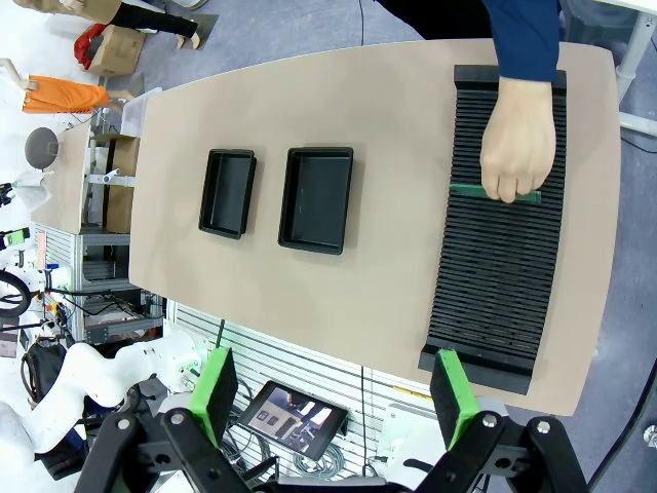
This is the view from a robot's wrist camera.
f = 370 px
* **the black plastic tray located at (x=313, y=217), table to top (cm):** 2.2
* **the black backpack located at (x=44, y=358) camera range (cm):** 154.0
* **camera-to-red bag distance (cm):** 228.8
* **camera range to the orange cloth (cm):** 191.7
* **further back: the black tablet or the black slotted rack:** black tablet
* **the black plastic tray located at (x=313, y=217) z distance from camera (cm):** 69.2
